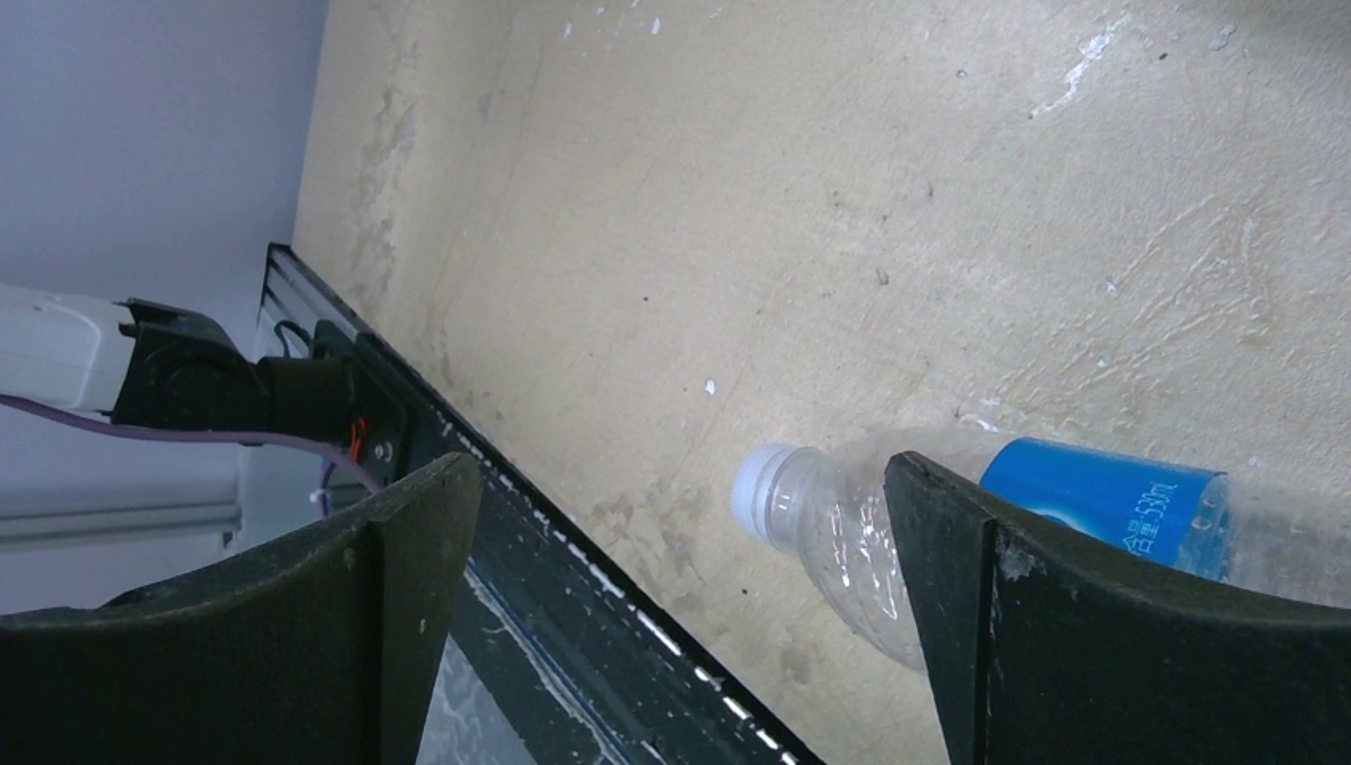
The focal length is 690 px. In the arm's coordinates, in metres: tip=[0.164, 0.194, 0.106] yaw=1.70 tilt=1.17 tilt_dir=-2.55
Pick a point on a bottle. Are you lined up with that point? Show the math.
Bottle: pixel (1259, 537)
Going straight down, the gripper lands at: (907, 456)
Gap right in the image ≈ 0.085 m
Gap up in the image ≈ -0.018 m
Image right, in the arm's axes = (cos(yaw), sin(yaw)) = (cos(1.70), sin(1.70)) = (-0.129, 0.992)
Image up, in the arm's axes = (-sin(yaw), cos(yaw)) = (-0.992, -0.129)
Move = gap right × image right + gap up × image up = 0.085 × (-0.129, 0.992) + (-0.018) × (-0.992, -0.129) = (0.007, 0.087) m
Goal = tip + move = (0.164, 0.194) + (0.007, 0.087) = (0.171, 0.281) m
Distance to move = √(0.007² + 0.087²) = 0.087 m
Lined up (within 0.02 m)? 0.087 ≥ 0.02, so no
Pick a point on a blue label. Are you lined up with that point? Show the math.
Blue label: pixel (1123, 498)
Going straight down, the gripper lands at: (907, 456)
Gap right in the image ≈ 0.069 m
Gap up in the image ≈ -0.007 m
Image right, in the arm's axes = (cos(yaw), sin(yaw)) = (cos(1.70), sin(1.70)) = (-0.129, 0.992)
Image up, in the arm's axes = (-sin(yaw), cos(yaw)) = (-0.992, -0.129)
Move = gap right × image right + gap up × image up = 0.069 × (-0.129, 0.992) + (-0.007) × (-0.992, -0.129) = (-0.002, 0.069) m
Goal = tip + move = (0.164, 0.194) + (-0.002, 0.069) = (0.162, 0.263) m
Distance to move = √((-0.002)² + 0.069²) = 0.069 m
Lined up (within 0.02 m)? 0.069 ≥ 0.02, so no
